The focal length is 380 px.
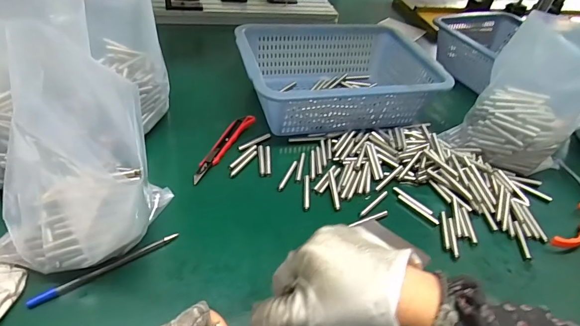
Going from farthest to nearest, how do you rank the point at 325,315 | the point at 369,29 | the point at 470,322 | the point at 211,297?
the point at 369,29
the point at 211,297
the point at 325,315
the point at 470,322

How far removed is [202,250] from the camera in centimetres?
40.8

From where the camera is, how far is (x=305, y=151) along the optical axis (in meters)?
0.551

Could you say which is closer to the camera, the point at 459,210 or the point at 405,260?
the point at 405,260

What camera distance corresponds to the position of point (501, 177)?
52.9 centimetres

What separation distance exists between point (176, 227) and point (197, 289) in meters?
0.086

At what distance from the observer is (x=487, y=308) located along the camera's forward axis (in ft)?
0.750

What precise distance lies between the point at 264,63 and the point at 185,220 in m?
0.358

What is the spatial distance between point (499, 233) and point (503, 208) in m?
0.039

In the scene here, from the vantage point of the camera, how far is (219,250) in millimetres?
411

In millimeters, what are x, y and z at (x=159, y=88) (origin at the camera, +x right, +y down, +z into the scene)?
(-175, -100, 511)

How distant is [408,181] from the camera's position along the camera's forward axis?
52.8cm

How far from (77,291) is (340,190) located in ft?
1.019

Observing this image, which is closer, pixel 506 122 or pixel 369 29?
pixel 506 122

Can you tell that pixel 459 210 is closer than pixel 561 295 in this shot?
No

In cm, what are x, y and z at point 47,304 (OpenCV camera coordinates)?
(-22.2, 12.9, 34.7)

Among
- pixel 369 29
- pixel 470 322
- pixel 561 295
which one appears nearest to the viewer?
pixel 470 322

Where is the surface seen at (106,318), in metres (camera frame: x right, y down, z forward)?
(-0.166, 0.141, 0.344)

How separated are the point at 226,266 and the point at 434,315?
8.78 inches

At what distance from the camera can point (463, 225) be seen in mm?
469

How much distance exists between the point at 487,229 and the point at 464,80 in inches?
15.13

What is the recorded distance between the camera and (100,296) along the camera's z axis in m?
0.359

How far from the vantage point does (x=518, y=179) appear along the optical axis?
1.810 ft
